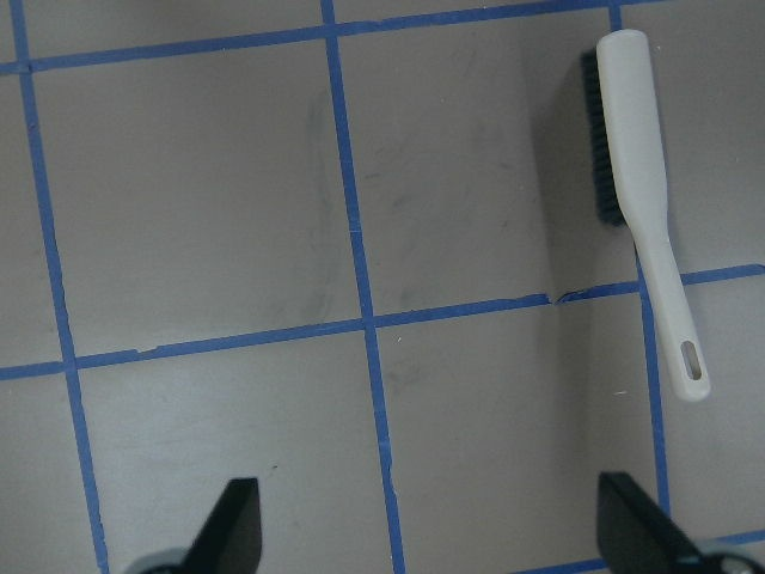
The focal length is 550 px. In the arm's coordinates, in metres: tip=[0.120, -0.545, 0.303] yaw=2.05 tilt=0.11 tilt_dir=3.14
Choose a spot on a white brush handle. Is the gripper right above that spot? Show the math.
White brush handle: at (625, 72)
Going straight down, the gripper lands at: (382, 357)
Error right in the picture ≈ 0.184 m
Error up in the picture ≈ 0.220 m
Picture right, in the arm's axes = (cos(yaw), sin(yaw)) = (cos(2.05), sin(2.05)) = (-0.461, 0.887)
Picture up, in the arm's axes = (-sin(yaw), cos(yaw)) = (-0.887, -0.461)
Move = error right × picture right + error up × picture up = 0.184 × (-0.461, 0.887) + 0.220 × (-0.887, -0.461) = (-0.280, 0.062) m
Goal = tip + move = (0.120, -0.545) + (-0.280, 0.062) = (-0.160, -0.483) m
Length of the move = √((-0.280)² + 0.062²) = 0.287 m
Lined up (within 0.02 m)? 0.287 ≥ 0.02, so no
